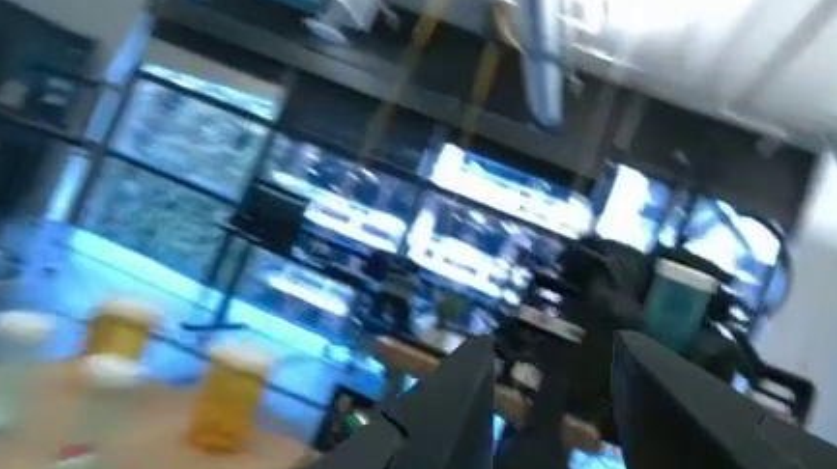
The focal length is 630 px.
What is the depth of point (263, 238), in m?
4.19
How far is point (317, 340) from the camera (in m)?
4.26
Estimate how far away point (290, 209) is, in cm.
419.6
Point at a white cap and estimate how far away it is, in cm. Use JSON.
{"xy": [113, 371], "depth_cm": 31.8}
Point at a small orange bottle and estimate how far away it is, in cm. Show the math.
Position in the image: (232, 385)
Endpoints: (213, 450), (243, 349)
Span in pixels = sqrt((243 - 213)^2 + (450 - 349)^2) = 105 px
Real span: about 6.9 cm
Distance from the camera = focal length * real span / span in pixels = 630 * 6.9 / 105 = 41.4 cm
